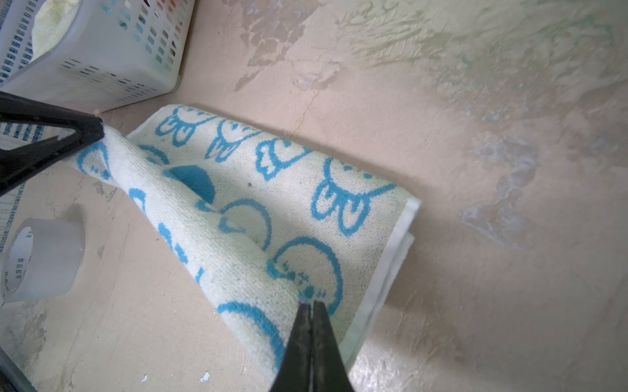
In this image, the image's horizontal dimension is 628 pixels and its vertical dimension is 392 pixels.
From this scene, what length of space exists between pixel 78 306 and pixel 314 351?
381 mm

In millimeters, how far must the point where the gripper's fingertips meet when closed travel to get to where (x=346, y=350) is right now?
38

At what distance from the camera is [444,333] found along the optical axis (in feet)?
0.408

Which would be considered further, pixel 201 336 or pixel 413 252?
pixel 201 336

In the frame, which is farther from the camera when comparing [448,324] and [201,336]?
[201,336]

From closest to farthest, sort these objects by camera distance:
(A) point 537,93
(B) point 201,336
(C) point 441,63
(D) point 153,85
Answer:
(A) point 537,93 → (C) point 441,63 → (B) point 201,336 → (D) point 153,85

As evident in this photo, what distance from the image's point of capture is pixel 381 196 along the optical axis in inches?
5.29

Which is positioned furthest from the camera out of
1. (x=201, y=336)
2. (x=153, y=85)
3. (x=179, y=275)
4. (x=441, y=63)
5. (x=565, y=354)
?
(x=153, y=85)

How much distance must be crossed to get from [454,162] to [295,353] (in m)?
0.135

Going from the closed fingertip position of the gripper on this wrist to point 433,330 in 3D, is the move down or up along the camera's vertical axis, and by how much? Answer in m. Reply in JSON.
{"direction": "down", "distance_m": 0.023}

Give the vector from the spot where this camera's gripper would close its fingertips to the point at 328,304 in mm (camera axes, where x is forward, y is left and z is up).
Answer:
(31, -11, -9)

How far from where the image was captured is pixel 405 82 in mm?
162

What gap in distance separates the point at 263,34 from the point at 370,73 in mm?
139

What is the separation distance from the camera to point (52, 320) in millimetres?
305

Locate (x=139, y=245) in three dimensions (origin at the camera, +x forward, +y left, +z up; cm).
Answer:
(25.6, 19.8, -5.7)

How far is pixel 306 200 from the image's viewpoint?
0.497 feet

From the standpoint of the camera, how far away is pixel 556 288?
0.359 feet

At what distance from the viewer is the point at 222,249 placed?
0.123 meters

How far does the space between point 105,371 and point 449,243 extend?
13.99 inches

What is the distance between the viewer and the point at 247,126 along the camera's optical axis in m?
0.202

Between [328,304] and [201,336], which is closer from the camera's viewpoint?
[328,304]

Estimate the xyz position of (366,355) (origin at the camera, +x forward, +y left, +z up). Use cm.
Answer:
(13.8, -3.5, -9.5)

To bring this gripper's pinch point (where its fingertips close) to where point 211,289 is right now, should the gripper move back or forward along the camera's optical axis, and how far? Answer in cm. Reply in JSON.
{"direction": "forward", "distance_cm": 2.1}

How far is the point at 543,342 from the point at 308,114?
0.639ft

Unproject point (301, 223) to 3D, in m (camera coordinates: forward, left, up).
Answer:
(0.149, 0.006, -0.019)

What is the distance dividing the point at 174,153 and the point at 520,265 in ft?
0.886

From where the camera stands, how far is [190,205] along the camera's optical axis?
0.471 ft
